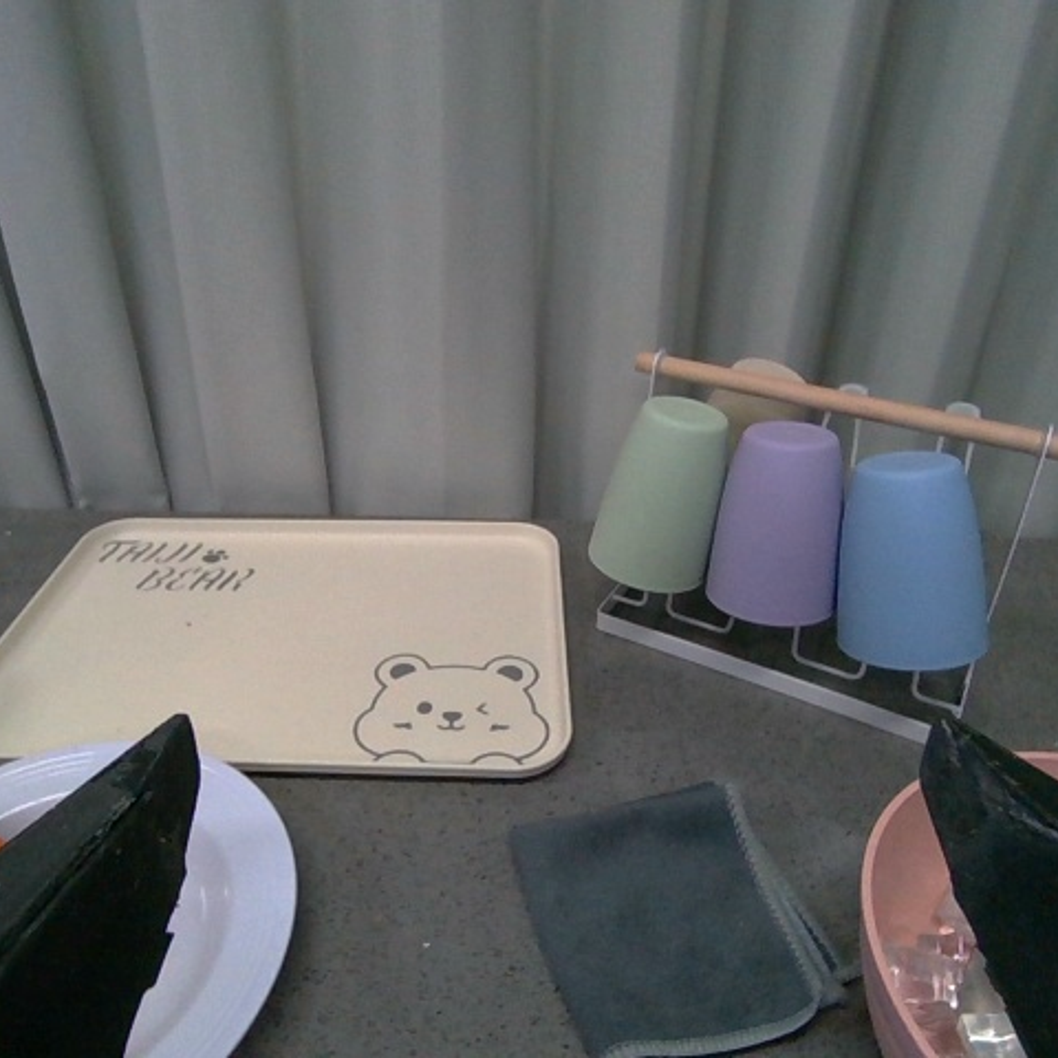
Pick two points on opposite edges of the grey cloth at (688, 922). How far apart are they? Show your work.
Actual size ~ 12.2 cm
Endpoints: (545, 958), (794, 896)
Size in the image = sqrt((794 - 545)**2 + (958 - 896)**2) = 257 px
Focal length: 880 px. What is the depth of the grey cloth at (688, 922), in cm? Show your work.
Distance from the camera = focal length * actual size / size in the image = 880 * 12.2 / 257 = 41.8 cm
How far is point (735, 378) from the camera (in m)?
0.55
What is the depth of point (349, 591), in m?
0.66
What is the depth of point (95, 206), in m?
0.64
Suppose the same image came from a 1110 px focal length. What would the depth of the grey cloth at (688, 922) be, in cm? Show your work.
Distance from the camera = focal length * actual size / size in the image = 1110 * 12.2 / 257 = 52.7 cm
